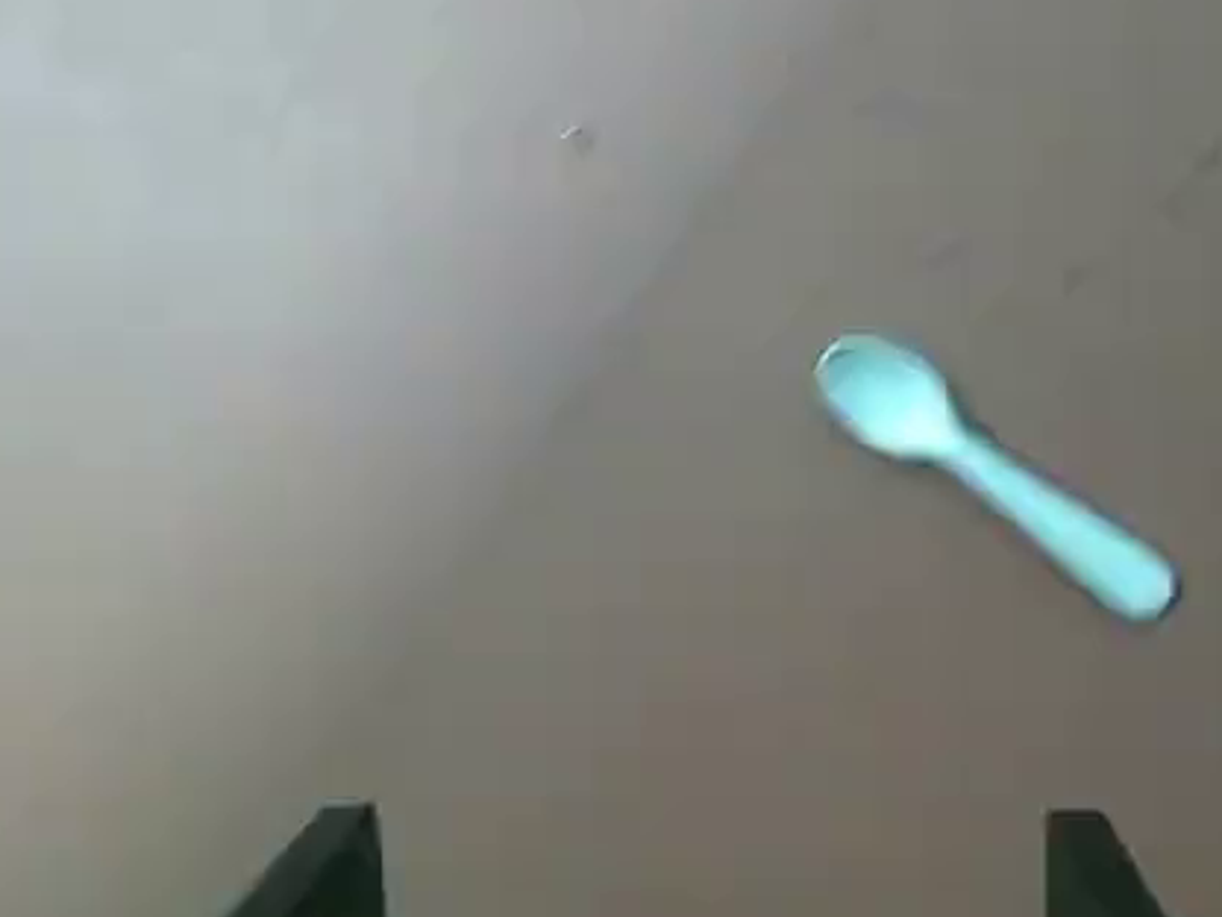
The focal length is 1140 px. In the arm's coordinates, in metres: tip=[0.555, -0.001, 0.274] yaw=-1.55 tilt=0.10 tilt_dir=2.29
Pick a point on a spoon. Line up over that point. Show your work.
Spoon: pixel (991, 477)
Where the gripper would land: (821, 439)
Offset right in the picture ~ 0.063 m
Offset up in the picture ~ -0.014 m
Picture right, in the arm's axes = (cos(yaw), sin(yaw)) = (cos(-1.55), sin(-1.55)) = (0.021, -1.000)
Picture up, in the arm's axes = (-sin(yaw), cos(yaw)) = (1.000, 0.021)
Move = offset right * picture right + offset up * picture up = 0.063 * (0.021, -1.000) + (-0.014) * (1.000, 0.021) = (-0.013, -0.063) m
Target = tip + move = (0.555, -0.001) + (-0.013, -0.063) = (0.542, -0.064) m
Distance to move = sqrt((-0.013)**2 + (-0.063)**2) = 0.064 m
Already lined up (within 0.02 m)? 0.064 >= 0.02, so no
